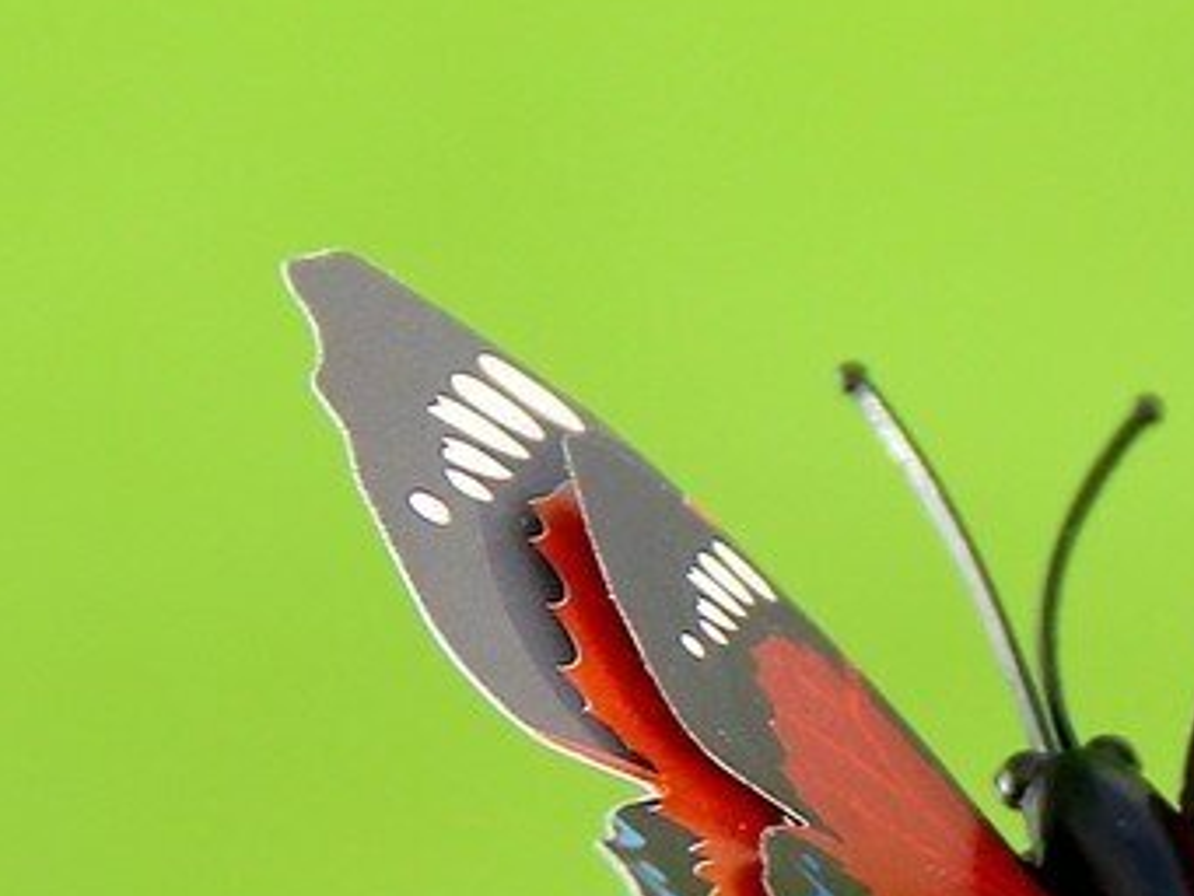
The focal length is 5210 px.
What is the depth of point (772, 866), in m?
0.20
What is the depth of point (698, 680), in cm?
20.8
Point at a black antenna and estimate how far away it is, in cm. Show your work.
Location: (957, 554)
Edges: (856, 362), (1059, 747)
Size in pixels = sqrt((1059 - 856)^2 + (747 - 362)^2) = 435 px
True size: about 1.8 cm
Distance from the camera = focal length * true size / size in pixels = 5210 * 1.8 / 435 = 21.6 cm
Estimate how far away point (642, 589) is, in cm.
20.8
